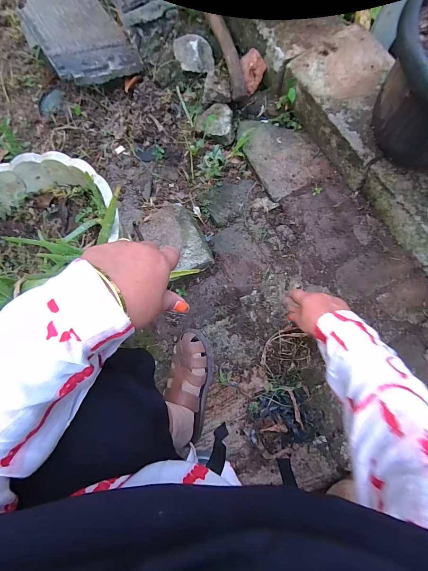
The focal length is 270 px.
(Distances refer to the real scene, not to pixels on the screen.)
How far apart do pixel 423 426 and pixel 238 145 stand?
2.285ft

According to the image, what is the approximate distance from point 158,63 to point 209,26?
16.4 cm

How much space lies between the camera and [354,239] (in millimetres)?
680

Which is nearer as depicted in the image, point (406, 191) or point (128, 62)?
point (406, 191)

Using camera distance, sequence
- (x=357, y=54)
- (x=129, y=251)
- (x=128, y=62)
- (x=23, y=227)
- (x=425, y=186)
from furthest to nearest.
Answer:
(x=128, y=62)
(x=357, y=54)
(x=425, y=186)
(x=23, y=227)
(x=129, y=251)

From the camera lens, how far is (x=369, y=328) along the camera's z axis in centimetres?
42.0

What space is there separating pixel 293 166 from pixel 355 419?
60.8 centimetres

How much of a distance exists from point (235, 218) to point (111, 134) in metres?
0.437

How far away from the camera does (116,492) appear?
0.719ft

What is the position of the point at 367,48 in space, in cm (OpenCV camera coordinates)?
(35.8, -55.4, 64.1)

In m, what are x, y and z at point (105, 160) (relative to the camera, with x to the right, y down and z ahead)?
(-0.300, -0.345, 0.759)

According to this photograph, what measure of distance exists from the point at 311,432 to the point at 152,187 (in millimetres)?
715

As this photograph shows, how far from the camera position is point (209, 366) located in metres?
0.572

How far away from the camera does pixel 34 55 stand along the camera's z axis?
31.12 inches

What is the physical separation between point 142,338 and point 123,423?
35.7cm

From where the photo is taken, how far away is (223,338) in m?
0.644

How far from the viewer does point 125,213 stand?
0.726 m

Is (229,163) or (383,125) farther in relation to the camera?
(229,163)

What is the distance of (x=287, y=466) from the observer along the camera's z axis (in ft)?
1.501

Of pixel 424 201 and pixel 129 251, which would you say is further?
pixel 424 201

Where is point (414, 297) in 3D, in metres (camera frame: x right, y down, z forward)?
(0.469, 0.027, 0.643)

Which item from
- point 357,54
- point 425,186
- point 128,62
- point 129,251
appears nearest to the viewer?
point 129,251

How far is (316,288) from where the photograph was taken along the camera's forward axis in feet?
2.159
